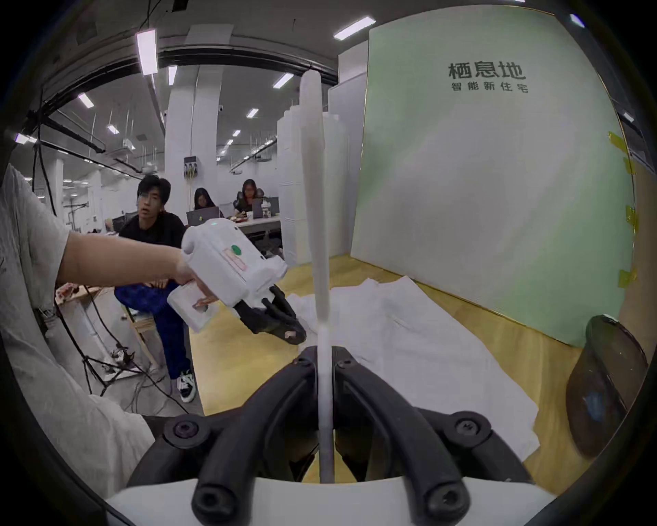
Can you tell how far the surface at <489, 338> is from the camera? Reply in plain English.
Approximately 36.4cm.
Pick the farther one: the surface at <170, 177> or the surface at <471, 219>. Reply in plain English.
It would be the surface at <170, 177>.
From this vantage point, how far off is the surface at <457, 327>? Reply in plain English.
Roughly 42.1cm from the viewpoint.
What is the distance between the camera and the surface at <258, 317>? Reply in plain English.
25.2cm from the camera.
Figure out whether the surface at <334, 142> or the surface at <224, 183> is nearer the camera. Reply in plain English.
That's the surface at <334, 142>.
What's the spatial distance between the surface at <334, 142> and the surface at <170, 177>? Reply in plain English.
~330.7cm
